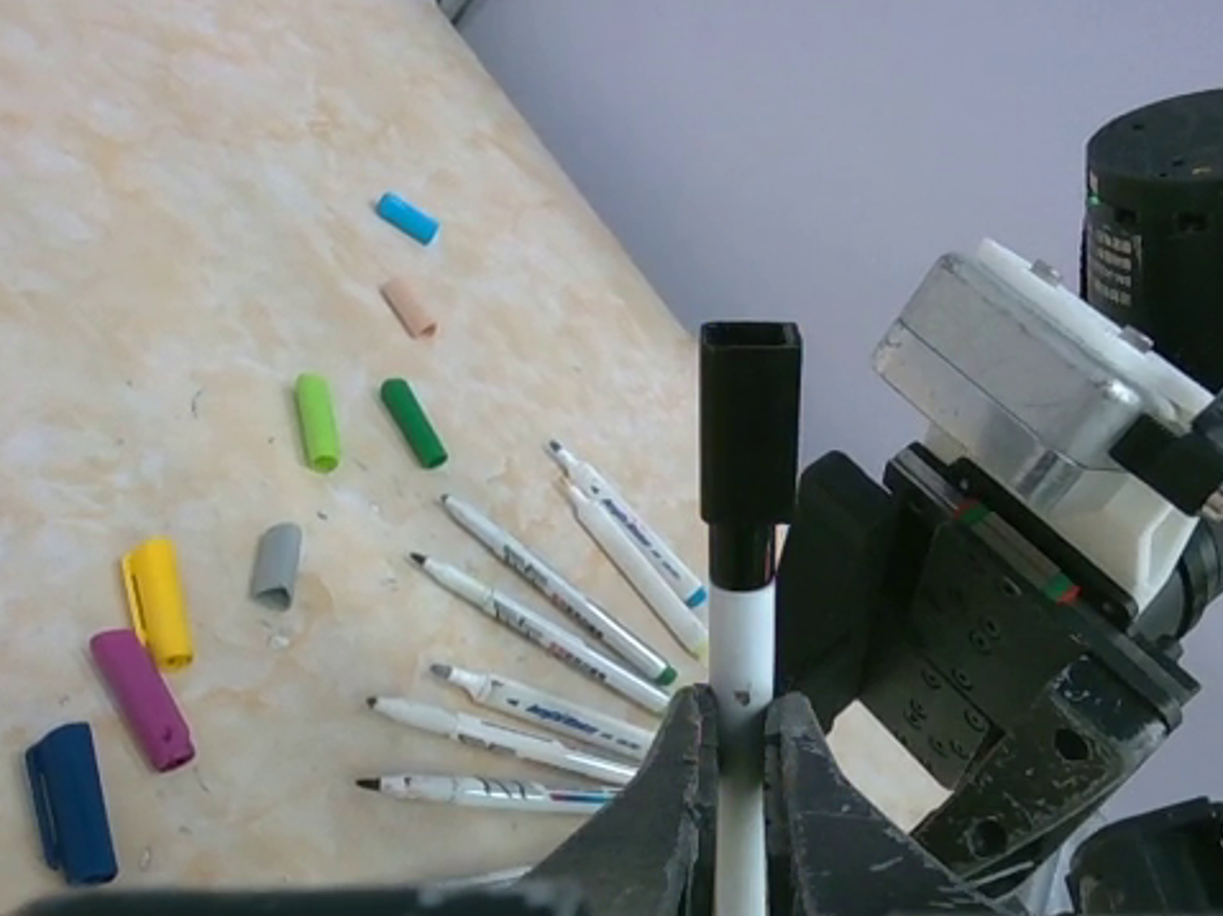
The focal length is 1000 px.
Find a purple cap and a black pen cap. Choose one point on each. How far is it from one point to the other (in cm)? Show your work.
Purple cap: pixel (147, 702), depth: about 27.3 cm
Black pen cap: pixel (748, 356), depth: about 11.7 cm
Difference across the image: about 17.5 cm
Depth difference = 27.3 - 11.7 = 15.6 cm
Total distance = sqrt(difference across the image^2 + depth difference^2) = sqrt(17.5^2 + 15.6^2) = 23.4 cm
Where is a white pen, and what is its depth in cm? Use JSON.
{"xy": [561, 643], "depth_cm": 41.7}
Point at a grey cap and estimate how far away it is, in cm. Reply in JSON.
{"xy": [282, 541], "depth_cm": 34.0}
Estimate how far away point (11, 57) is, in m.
0.39
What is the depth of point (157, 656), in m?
0.29
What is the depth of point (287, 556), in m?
0.34
